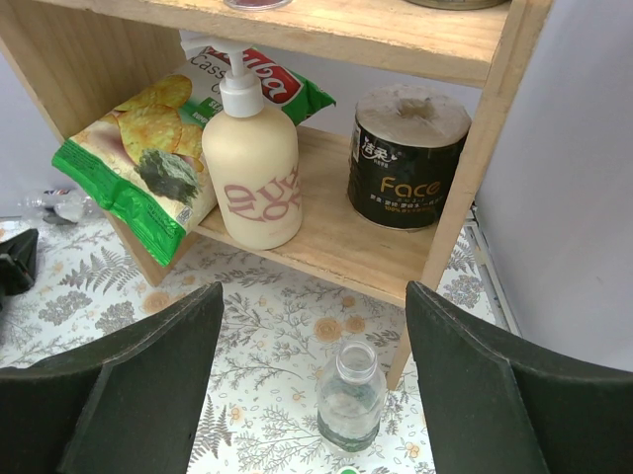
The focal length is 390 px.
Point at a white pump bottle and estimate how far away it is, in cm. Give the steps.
Location: (250, 168)
Edge pixels: (203, 148), (297, 142)
Size in pixels = √((297 − 203)² + (148 − 142)²) = 94 px
Physical size ≈ 7.4 cm
Depth = focal length × physical size ÷ size in pixels = 390 × 7.4 ÷ 94 = 30.7 cm
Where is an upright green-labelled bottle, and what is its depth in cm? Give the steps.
Location: (350, 400)
Edge pixels: (317, 388), (384, 402)
Size in pixels = √((384 − 317)² + (402 − 388)²) = 68 px
Physical size ≈ 5.9 cm
Depth = focal length × physical size ÷ size in pixels = 390 × 5.9 ÷ 68 = 33.8 cm
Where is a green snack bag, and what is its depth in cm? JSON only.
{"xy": [138, 158], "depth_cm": 36.4}
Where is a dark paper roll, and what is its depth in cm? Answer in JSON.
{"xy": [410, 158], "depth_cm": 32.2}
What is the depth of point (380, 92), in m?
0.354
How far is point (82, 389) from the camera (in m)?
0.061
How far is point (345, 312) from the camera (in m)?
0.573
